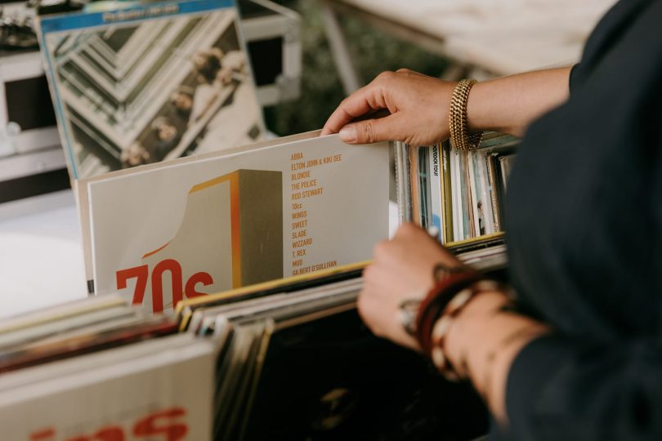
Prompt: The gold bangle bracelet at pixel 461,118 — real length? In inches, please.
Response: 2.8 in

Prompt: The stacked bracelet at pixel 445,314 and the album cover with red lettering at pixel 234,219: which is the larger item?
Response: the album cover with red lettering

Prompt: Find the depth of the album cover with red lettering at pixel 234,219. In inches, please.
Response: 42.8 in

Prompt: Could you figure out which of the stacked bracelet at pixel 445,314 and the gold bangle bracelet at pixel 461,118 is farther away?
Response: the gold bangle bracelet

